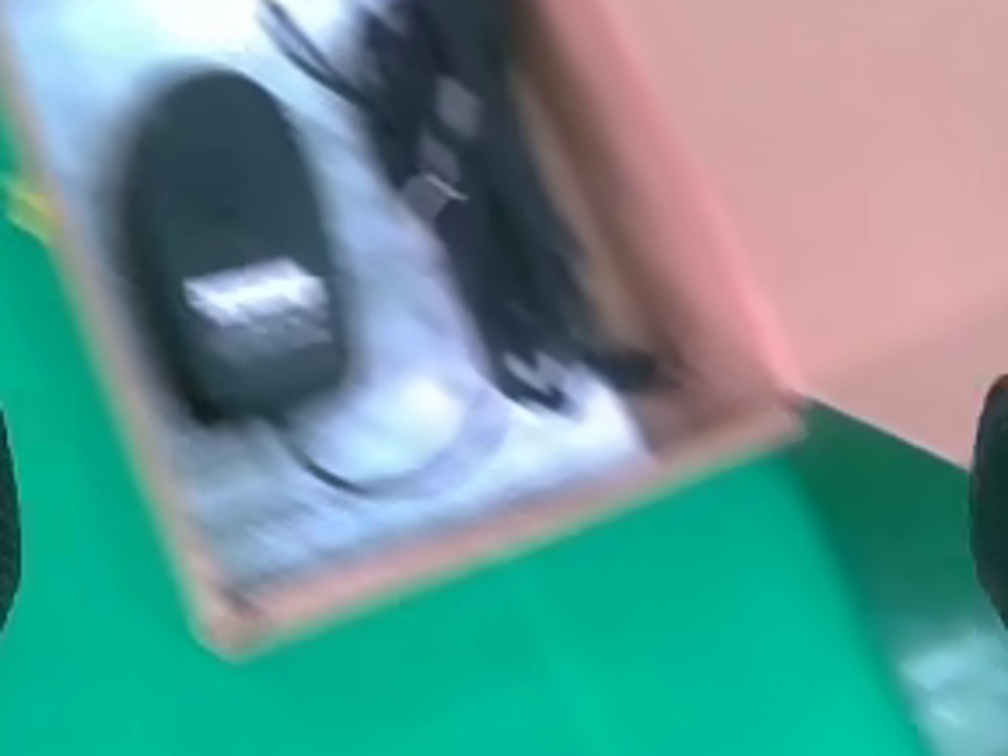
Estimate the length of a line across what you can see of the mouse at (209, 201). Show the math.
Actual size ≈ 10.6 cm
Edges: (172, 81), (279, 421)
Size in pixels = sqrt((279 - 172)^2 + (421 - 81)^2) = 356 px
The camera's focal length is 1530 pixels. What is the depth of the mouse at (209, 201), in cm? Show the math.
Depth = focal length * actual size / size in pixels = 1530 * 10.6 / 356 = 45.6 cm
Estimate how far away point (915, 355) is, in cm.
45.5
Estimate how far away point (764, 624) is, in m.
0.48
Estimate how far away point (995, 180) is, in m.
0.49
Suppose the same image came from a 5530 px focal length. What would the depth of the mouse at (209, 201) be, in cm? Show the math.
Depth = focal length * actual size / size in pixels = 5530 * 10.6 / 356 = 164.7 cm
